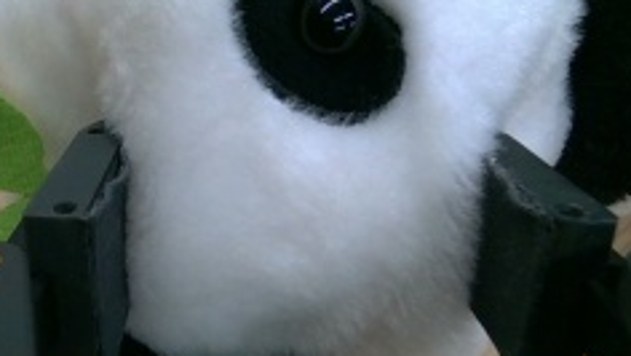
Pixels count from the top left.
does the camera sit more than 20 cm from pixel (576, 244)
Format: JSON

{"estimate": false}

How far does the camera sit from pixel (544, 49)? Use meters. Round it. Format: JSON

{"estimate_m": 0.09}

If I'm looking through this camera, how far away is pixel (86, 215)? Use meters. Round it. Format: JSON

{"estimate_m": 0.06}

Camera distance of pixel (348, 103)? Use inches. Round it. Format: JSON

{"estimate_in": 3}

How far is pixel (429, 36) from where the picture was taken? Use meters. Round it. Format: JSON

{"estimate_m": 0.08}

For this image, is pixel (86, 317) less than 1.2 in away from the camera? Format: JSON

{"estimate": false}

